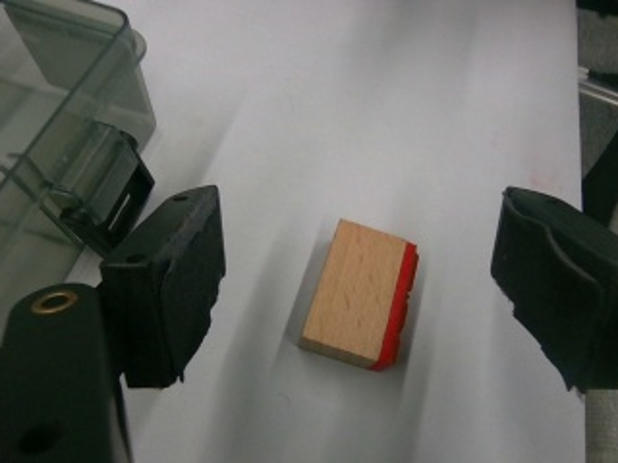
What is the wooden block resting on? The wooden block is resting on a white surface.
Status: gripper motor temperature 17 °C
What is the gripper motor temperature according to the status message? The gripper motor temperature is 17 °C.
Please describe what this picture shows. A small wooden block with a red edge lies on a white surface between two dark gripper fingers, with a clear plastic container at the upper left.
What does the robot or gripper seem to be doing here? It seems to be lining up its open fingers to pick up a small object.
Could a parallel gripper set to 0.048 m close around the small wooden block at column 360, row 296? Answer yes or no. Yes
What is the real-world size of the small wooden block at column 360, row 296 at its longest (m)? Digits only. 0.036
